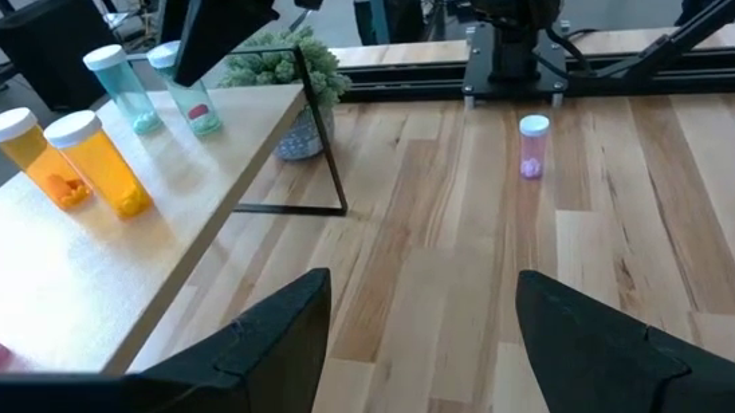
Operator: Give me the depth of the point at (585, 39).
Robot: about 60.8 cm
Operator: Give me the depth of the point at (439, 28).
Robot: about 236.9 cm
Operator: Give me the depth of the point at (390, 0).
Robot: about 162.8 cm
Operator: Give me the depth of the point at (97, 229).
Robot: about 27.0 cm
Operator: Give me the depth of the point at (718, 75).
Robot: about 46.4 cm
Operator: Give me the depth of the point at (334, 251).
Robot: about 41.9 cm
